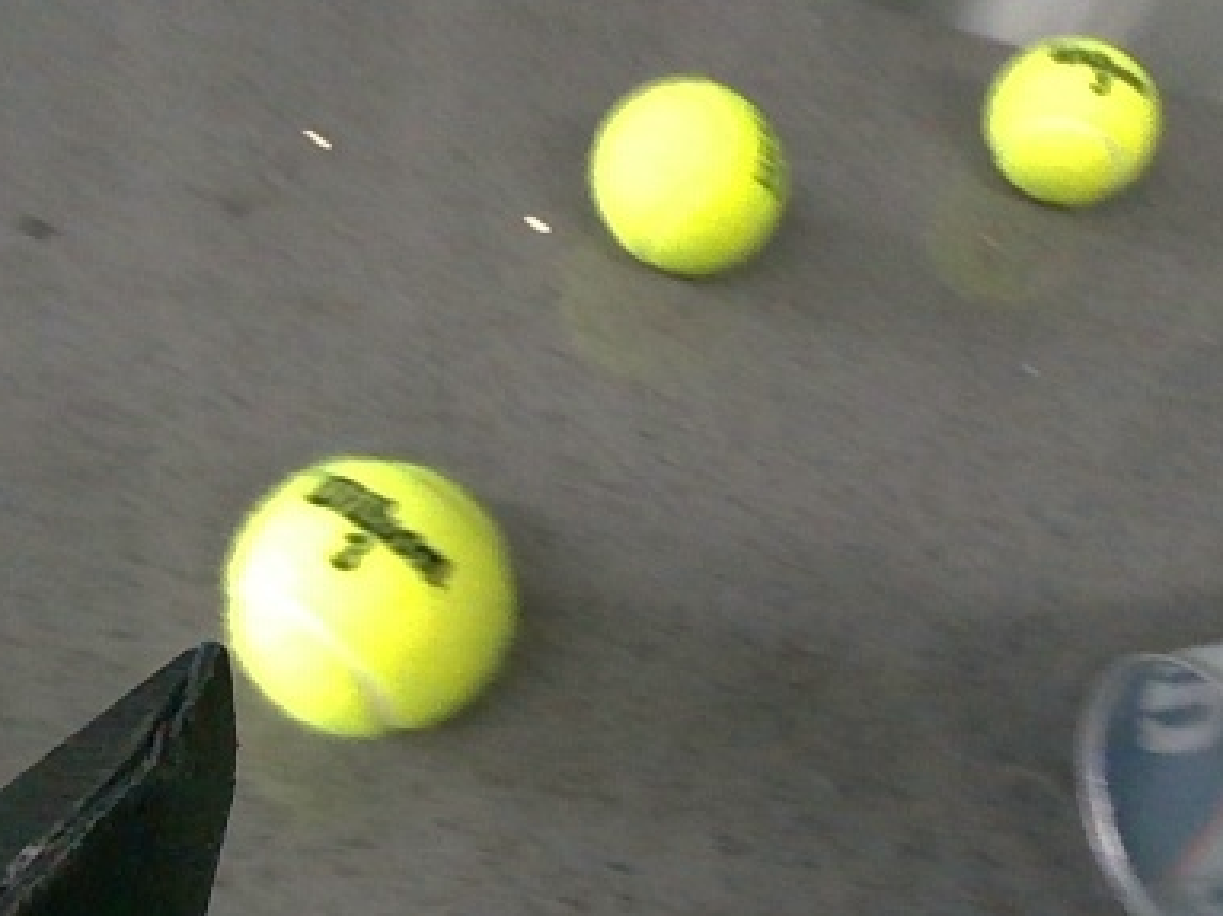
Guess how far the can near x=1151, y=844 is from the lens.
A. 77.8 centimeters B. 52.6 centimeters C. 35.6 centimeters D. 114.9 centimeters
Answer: C.
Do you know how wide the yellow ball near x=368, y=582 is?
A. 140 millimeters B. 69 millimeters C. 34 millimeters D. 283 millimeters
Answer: B.
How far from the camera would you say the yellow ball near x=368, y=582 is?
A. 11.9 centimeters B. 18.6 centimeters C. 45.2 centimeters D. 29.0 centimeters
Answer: D.
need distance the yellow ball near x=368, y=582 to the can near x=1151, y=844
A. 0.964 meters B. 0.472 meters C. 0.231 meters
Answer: C.
